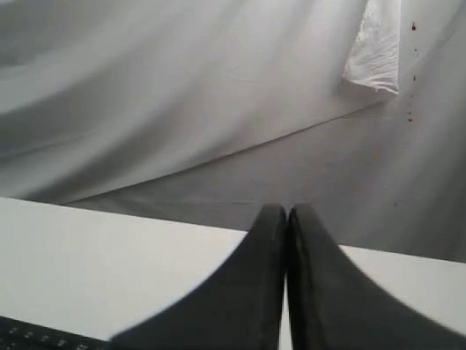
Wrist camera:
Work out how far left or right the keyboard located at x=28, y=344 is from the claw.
left by 24.0 centimeters
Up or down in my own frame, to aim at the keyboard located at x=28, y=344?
down
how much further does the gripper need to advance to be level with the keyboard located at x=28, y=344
~22.3 centimeters
